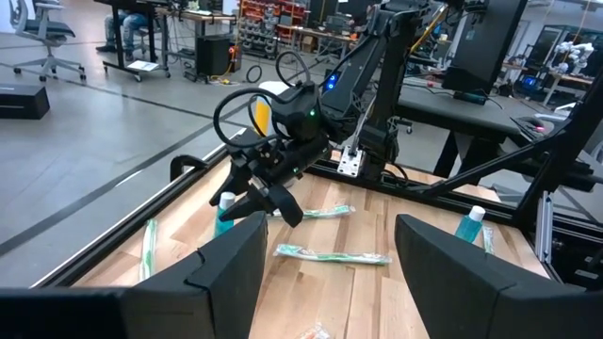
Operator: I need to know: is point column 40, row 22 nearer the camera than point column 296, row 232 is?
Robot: No
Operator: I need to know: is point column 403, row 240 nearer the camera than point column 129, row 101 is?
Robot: Yes
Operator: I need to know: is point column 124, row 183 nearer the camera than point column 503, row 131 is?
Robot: No
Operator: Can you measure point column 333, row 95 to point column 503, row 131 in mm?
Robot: Around 729 mm
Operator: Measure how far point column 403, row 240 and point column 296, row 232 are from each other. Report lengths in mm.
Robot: Around 474 mm
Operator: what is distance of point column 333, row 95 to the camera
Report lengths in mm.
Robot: Around 507 mm
